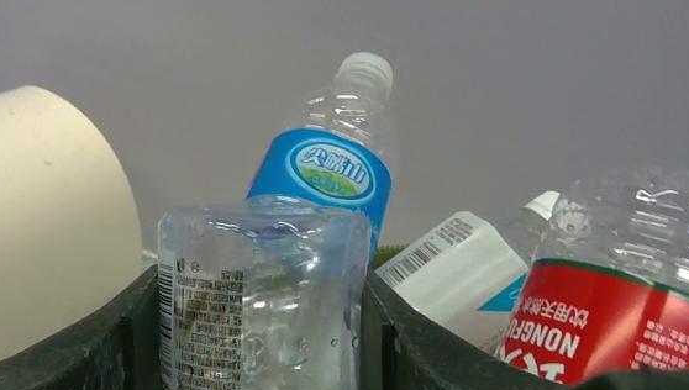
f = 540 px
- measured depth of pixel (x=678, y=321): 14.3 cm.
- pixel (x=254, y=104) camera distance: 51.4 cm.
- camera range to pixel (x=215, y=149): 55.7 cm.
- pixel (x=14, y=327) ↔ pixel (x=138, y=321) distance: 39.1 cm.
- pixel (x=287, y=83) depth value: 49.2 cm.
- pixel (x=138, y=321) range from camera: 10.4 cm.
